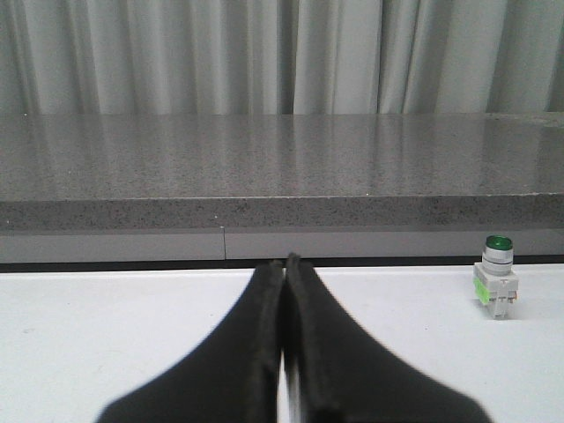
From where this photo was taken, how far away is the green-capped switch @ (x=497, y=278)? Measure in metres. 0.428 metres
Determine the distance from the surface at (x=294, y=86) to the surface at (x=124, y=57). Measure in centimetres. 43.4 centimetres
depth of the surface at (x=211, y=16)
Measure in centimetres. 103.5 centimetres
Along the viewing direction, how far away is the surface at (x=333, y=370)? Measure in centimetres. 6.7 centimetres
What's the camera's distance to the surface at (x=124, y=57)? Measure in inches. 43.1 inches
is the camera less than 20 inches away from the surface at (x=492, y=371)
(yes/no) Yes
